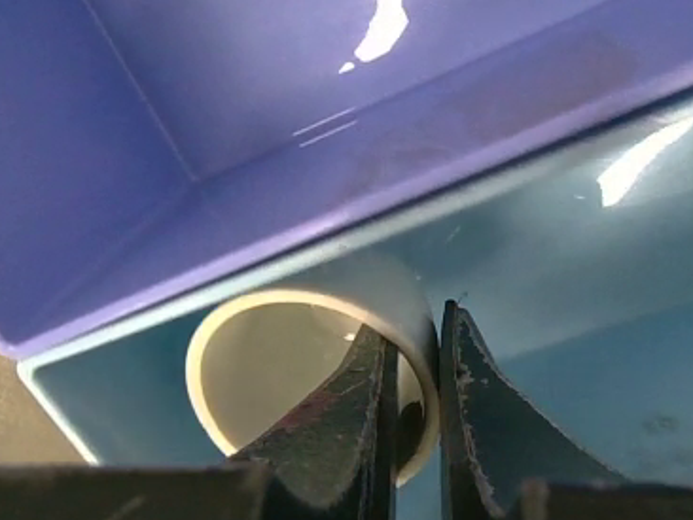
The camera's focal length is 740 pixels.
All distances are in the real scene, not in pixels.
Any idea how far pixel [281, 89] is from pixel [383, 452]?
=> Just about 4.3 inches.
How far from the camera would you say pixel [290, 248] is?
=> 4.0 inches or so.
Camera-to-pixel [383, 452] range?
=> Roughly 3.2 inches from the viewpoint.
